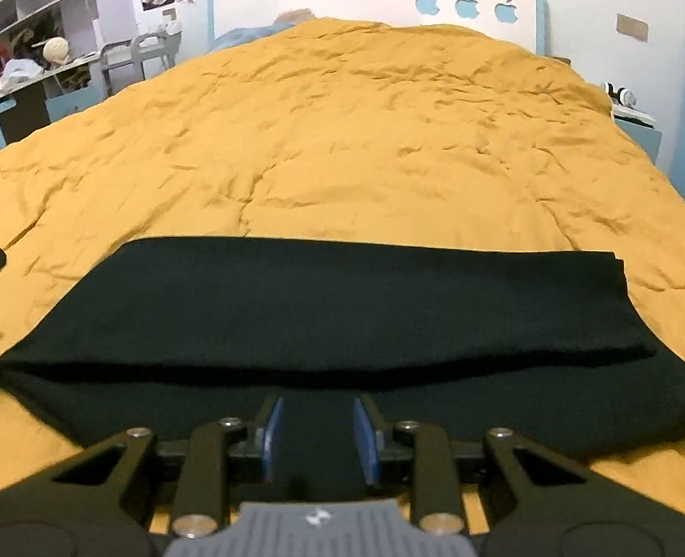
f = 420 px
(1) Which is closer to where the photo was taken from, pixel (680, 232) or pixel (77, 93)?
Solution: pixel (680, 232)
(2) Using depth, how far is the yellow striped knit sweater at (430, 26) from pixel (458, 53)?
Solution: not in view
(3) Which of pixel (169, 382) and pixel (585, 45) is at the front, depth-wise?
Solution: pixel (169, 382)
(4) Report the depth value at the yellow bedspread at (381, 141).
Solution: 0.598 meters
